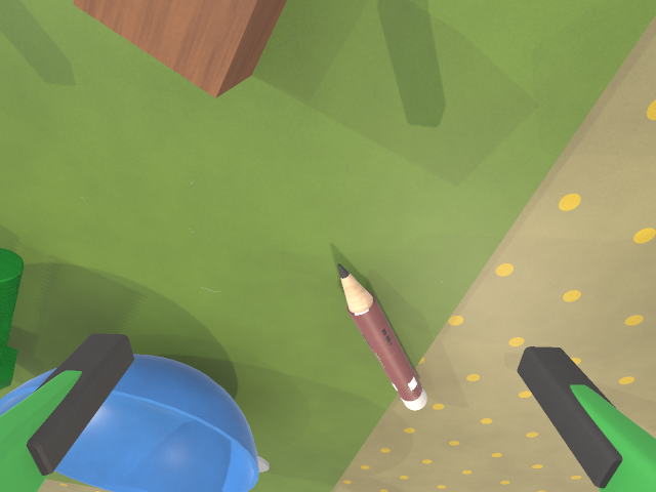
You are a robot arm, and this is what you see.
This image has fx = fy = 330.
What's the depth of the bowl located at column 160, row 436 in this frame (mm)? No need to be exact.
Approx. 245 mm.

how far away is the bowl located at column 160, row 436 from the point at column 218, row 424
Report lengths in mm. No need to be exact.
Approx. 120 mm.

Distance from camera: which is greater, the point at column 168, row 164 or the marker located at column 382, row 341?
The marker located at column 382, row 341.

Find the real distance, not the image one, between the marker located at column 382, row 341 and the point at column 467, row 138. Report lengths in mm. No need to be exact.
Approx. 98 mm.

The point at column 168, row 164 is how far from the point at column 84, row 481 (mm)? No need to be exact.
Approx. 234 mm.

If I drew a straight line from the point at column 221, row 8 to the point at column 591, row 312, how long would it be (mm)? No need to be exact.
Approx. 194 mm.

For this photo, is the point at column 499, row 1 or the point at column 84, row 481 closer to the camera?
The point at column 499, row 1.

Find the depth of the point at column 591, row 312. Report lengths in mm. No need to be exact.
Approx. 160 mm.

